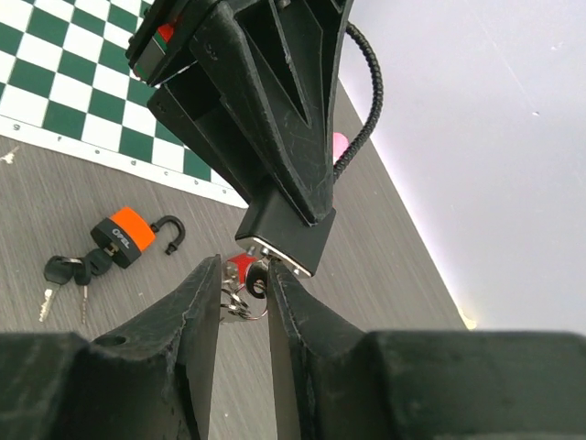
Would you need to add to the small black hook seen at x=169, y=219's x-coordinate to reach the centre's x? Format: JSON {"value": "yes"}
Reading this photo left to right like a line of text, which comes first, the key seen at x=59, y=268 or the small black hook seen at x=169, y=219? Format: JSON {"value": "the key"}
